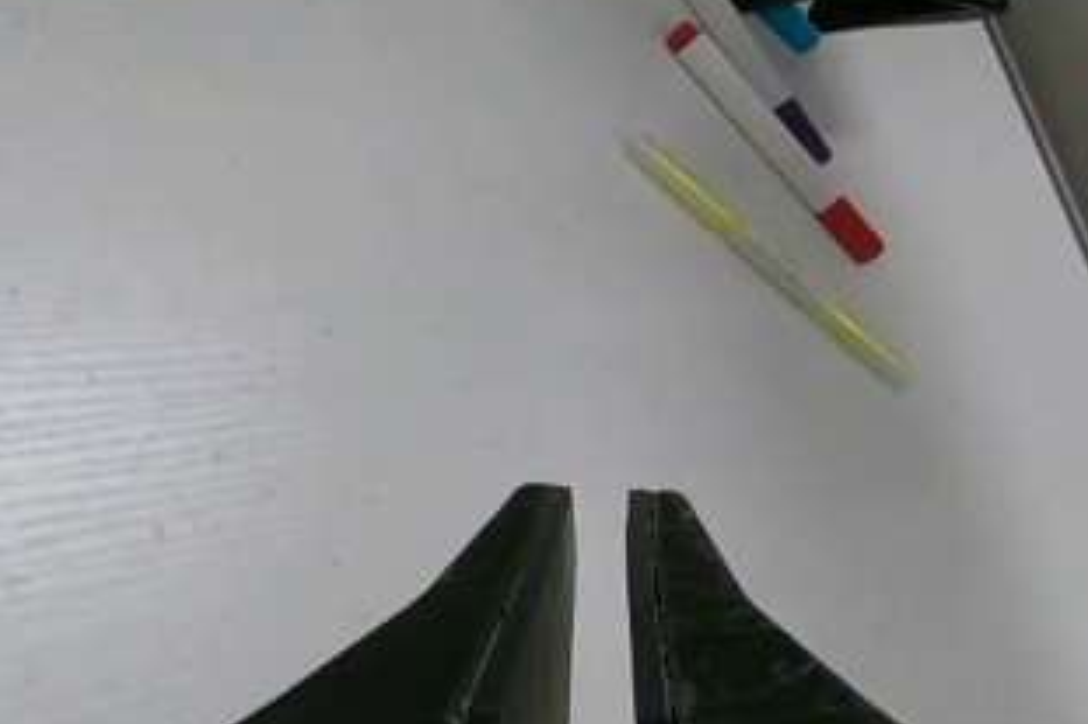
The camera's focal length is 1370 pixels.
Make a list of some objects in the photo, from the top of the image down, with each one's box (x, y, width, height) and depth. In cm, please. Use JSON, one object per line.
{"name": "red and white marker", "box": [668, 21, 221, 245], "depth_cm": 52.5}
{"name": "yellow highlighter pen", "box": [626, 136, 287, 252], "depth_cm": 49.0}

